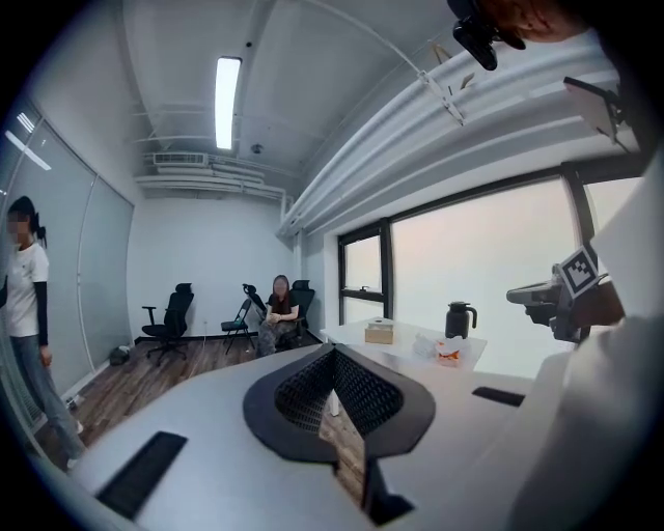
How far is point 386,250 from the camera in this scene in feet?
5.427

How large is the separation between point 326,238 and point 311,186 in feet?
3.337

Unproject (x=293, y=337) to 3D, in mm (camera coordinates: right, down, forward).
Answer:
(-525, 961, 2005)

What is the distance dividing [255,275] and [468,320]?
303.1 cm

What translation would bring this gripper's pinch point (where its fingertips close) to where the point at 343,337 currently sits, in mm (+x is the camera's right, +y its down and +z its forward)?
(71, 399, 847)

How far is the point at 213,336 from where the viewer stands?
2.336m

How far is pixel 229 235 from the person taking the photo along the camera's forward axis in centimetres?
256.5

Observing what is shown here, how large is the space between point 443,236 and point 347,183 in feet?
3.242

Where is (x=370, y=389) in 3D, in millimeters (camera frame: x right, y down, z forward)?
(20, 63, 68)

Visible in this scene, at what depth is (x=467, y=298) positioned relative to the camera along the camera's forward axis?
3.273 feet

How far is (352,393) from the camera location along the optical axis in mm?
80

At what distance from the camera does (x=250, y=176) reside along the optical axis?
2.370 metres

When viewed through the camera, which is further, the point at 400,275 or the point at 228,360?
the point at 228,360

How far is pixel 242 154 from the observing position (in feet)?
6.995

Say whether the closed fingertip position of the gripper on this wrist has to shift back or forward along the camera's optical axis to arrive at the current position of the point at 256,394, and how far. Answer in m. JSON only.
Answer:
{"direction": "back", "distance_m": 0.062}

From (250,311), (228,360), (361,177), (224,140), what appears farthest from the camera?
(250,311)

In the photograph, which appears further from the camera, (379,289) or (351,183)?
(379,289)

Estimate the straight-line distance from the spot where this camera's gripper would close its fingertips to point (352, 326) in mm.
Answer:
1144

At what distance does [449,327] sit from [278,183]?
10.764 ft

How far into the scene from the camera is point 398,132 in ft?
2.498

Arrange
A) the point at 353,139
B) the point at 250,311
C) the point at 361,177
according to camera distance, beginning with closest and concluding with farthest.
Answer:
the point at 353,139, the point at 361,177, the point at 250,311

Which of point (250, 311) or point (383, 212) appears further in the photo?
point (250, 311)

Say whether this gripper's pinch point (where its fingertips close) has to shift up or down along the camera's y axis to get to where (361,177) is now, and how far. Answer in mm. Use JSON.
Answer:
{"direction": "up", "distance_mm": 833}

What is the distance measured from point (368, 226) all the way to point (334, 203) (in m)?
0.516

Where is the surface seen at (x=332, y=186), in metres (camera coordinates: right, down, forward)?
(0.009, -0.804, 1.449)

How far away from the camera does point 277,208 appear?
119.52 inches

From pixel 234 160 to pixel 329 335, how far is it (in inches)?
120.00
